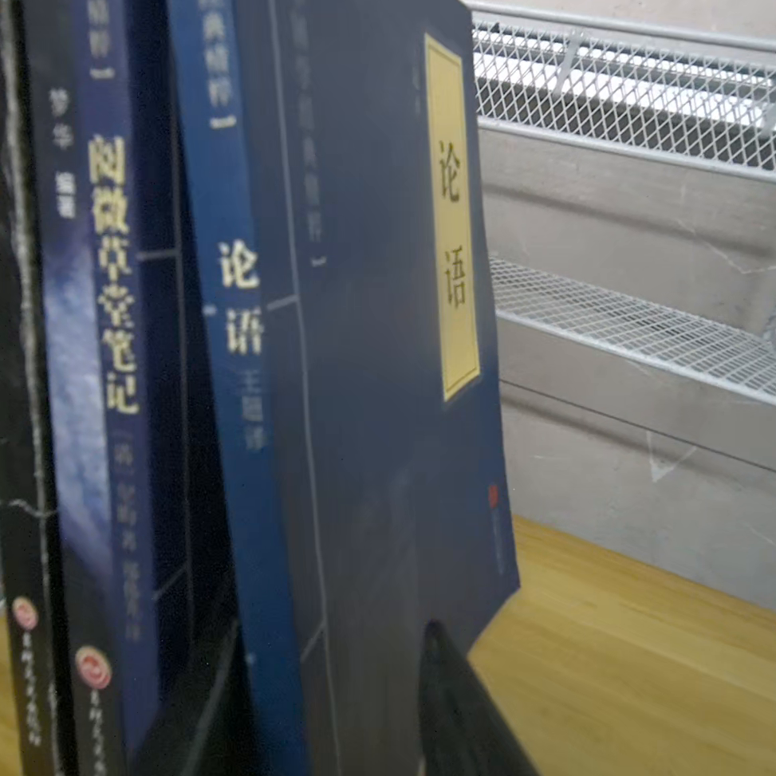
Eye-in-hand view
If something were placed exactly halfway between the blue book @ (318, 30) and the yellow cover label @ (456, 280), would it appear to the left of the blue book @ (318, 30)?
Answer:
no
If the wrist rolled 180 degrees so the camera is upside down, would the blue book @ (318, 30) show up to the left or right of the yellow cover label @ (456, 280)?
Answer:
right
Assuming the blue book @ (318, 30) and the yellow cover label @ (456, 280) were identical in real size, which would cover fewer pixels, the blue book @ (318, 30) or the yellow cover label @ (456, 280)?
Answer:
the yellow cover label
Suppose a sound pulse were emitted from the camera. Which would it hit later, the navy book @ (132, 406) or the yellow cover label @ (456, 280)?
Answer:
the yellow cover label
